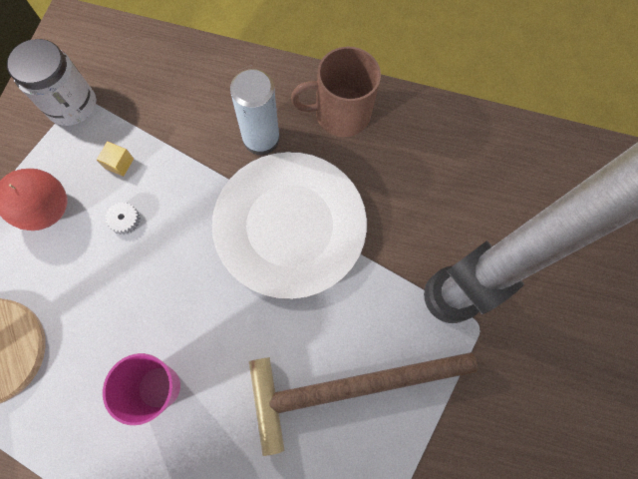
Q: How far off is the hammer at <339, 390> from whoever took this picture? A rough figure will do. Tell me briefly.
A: Estimated at 0.57m.
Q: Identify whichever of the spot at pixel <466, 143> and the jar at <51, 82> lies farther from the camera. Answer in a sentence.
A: That would be the spot at pixel <466, 143>.
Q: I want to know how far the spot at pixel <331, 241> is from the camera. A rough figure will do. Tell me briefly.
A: Roughly 0.65m from the viewpoint.
